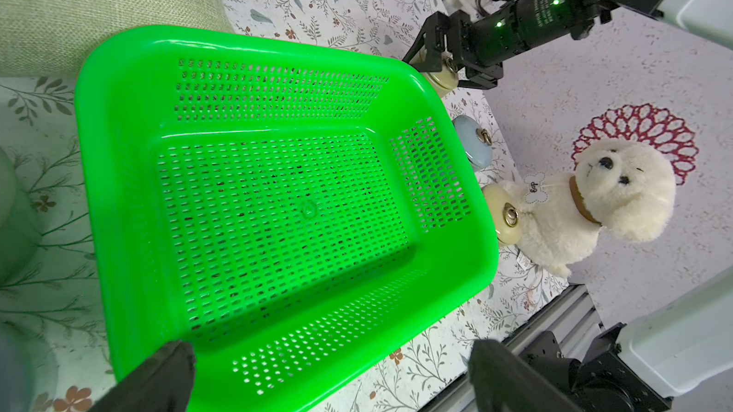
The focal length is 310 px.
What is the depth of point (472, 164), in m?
0.434
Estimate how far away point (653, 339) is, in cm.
31.8
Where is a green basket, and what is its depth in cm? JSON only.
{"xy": [292, 225], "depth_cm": 32.6}
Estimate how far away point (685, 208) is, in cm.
50.8
